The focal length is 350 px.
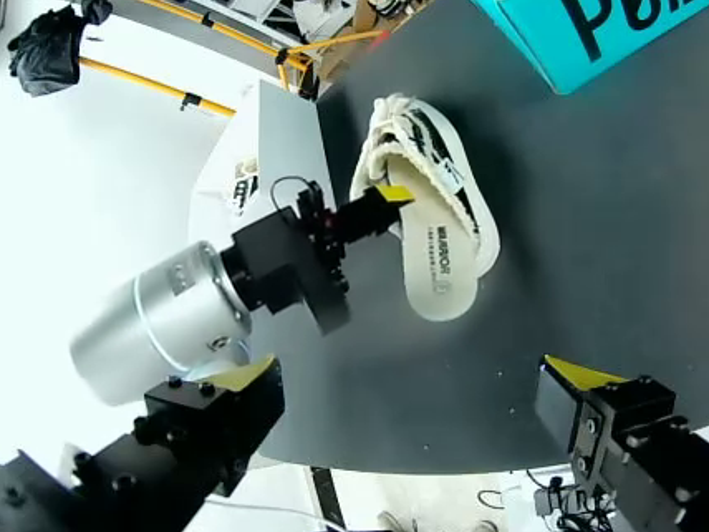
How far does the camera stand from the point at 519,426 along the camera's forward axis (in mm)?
291

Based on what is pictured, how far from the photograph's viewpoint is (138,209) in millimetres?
1476

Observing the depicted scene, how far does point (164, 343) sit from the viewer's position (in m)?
0.257

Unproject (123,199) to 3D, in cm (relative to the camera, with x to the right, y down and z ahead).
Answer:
(-116.1, -29.4, 142.8)

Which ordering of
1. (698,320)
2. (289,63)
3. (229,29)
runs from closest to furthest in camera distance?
(698,320) < (229,29) < (289,63)

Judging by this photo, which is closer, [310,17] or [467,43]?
[467,43]

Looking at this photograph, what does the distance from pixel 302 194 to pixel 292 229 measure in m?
0.031

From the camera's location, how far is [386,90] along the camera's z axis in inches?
20.00

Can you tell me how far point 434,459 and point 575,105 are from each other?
0.427 meters

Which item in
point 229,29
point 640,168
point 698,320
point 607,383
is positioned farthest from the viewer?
point 229,29

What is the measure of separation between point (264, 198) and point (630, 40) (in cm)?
48.5

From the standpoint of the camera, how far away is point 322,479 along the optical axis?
1.659m

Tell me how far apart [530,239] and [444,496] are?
131.2 centimetres

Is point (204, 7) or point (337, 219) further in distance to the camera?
point (204, 7)

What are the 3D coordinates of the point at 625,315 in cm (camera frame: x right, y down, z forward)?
(22.6, 4.7, 22.9)

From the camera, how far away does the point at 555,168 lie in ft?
0.958

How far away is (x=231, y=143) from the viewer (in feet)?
2.248

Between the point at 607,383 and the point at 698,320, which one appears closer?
the point at 607,383

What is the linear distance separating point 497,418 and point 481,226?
197mm

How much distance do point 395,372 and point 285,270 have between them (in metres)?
0.215

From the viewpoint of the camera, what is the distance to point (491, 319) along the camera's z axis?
332mm

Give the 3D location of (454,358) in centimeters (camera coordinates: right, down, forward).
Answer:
(10.6, 10.2, 35.9)

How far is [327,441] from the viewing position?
512 mm
